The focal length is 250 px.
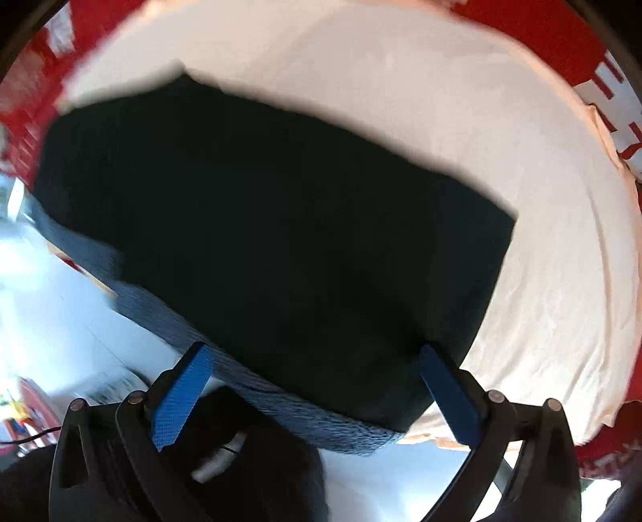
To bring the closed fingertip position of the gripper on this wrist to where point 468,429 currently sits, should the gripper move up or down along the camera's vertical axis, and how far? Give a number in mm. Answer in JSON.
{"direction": "down", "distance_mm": 21}

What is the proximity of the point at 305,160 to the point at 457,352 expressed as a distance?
0.533 ft

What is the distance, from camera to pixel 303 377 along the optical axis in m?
0.145

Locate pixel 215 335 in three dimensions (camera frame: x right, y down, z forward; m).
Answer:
(-0.070, 0.041, 0.151)

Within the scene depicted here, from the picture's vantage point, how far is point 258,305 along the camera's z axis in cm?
14.9

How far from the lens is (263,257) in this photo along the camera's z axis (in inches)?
5.85

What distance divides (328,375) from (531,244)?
17.6 cm

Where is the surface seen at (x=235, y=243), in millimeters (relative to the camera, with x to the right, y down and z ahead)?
(-54, -19, 151)

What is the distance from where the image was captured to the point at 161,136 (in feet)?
0.515

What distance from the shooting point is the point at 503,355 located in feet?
0.475

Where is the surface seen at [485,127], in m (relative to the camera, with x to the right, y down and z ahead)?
(0.127, -0.112, 0.132)

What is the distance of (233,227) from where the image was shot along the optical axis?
0.495ft

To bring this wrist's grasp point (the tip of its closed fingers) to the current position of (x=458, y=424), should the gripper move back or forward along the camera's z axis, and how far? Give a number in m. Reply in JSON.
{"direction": "back", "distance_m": 0.055}

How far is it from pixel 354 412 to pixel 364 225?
0.118 meters

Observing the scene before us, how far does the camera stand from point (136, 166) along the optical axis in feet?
0.523

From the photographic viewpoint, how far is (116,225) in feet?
0.528

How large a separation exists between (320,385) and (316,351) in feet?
0.076

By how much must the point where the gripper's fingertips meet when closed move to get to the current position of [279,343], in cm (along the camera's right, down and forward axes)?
(-2.7, 0.7, 1.8)

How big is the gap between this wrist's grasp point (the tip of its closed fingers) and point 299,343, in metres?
0.022

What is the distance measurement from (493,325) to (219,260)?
19.7 cm

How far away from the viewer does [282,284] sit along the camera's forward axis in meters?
0.148

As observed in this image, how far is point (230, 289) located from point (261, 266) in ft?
0.085
